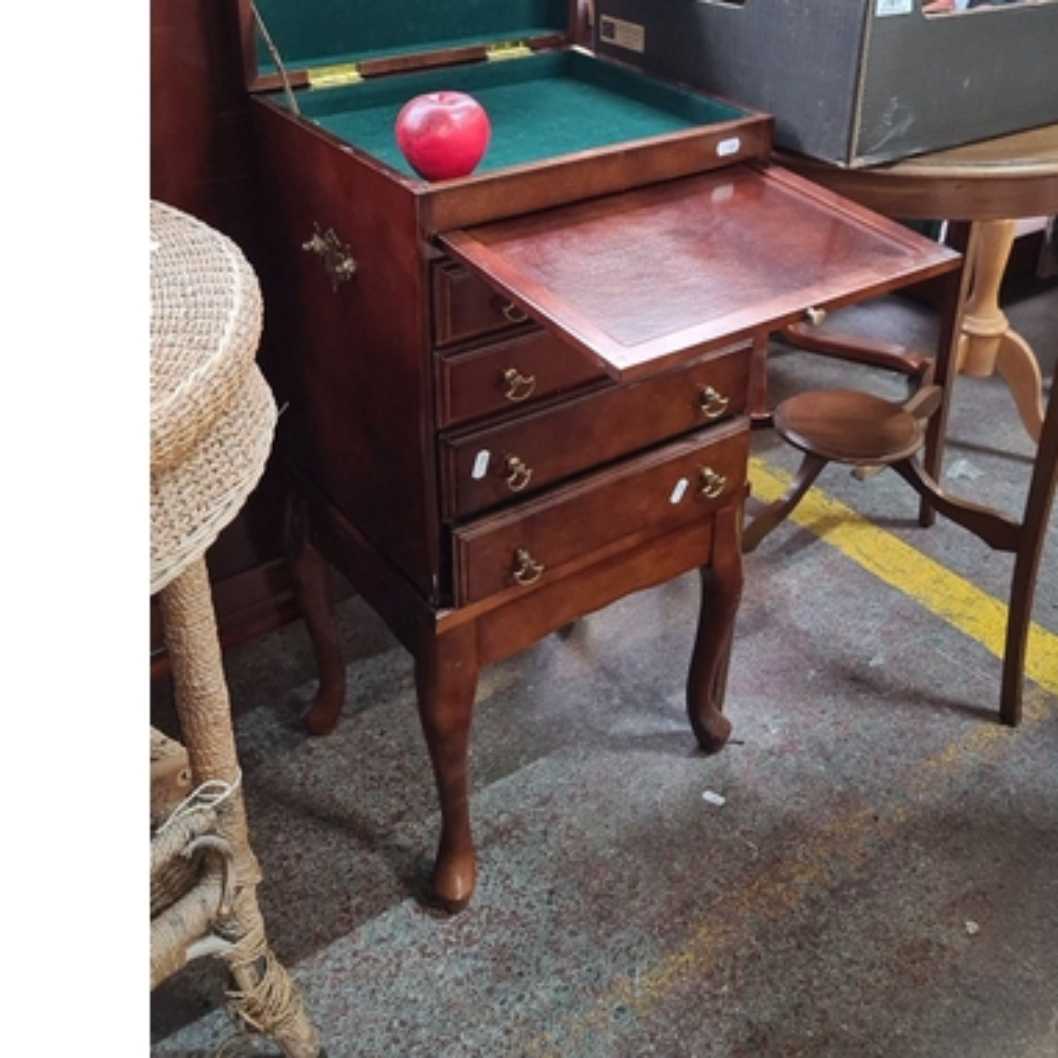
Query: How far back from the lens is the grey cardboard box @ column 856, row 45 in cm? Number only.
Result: 189
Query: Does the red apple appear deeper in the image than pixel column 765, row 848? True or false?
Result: False
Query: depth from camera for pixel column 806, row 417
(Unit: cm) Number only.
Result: 248
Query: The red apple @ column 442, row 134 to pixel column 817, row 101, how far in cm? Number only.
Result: 43
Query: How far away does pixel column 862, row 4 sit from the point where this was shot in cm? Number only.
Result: 187
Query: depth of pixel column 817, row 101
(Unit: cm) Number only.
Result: 194
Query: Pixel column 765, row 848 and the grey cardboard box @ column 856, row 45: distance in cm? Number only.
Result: 87
